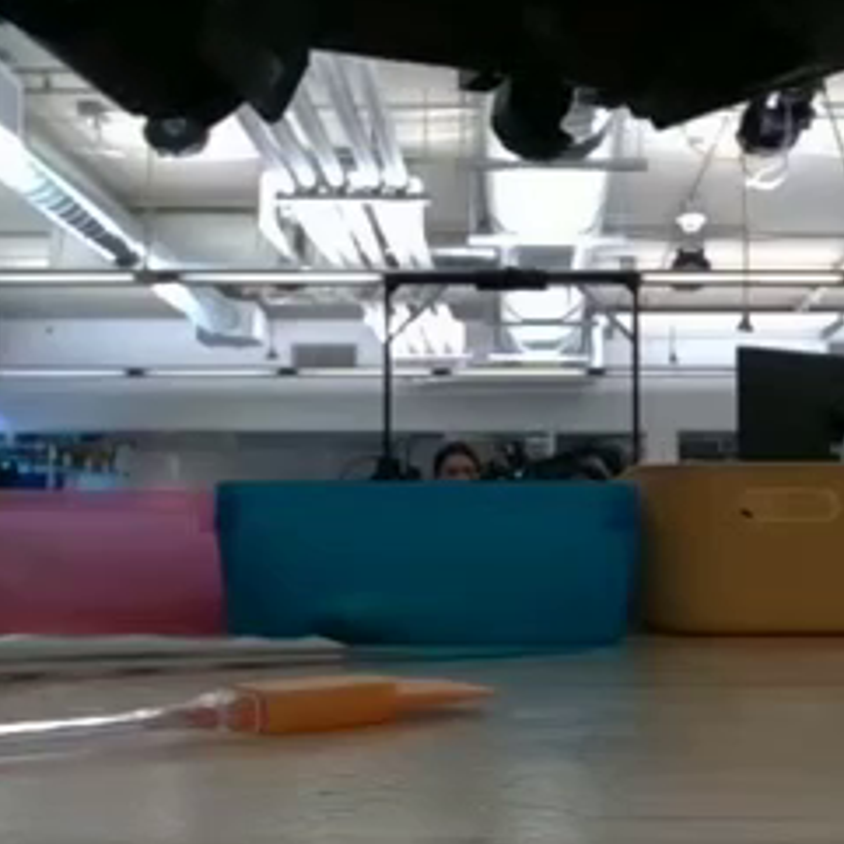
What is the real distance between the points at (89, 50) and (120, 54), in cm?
0.8
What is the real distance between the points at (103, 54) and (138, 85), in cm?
2.1
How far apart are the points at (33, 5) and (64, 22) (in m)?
0.008
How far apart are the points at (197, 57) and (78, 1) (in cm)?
4.3
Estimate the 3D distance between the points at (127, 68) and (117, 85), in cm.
1.7
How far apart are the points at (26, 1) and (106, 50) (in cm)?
2.5
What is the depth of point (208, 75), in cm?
34.0
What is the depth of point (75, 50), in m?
0.32
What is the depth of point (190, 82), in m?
0.34
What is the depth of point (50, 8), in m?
0.29
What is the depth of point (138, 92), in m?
0.34
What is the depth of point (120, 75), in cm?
32.9
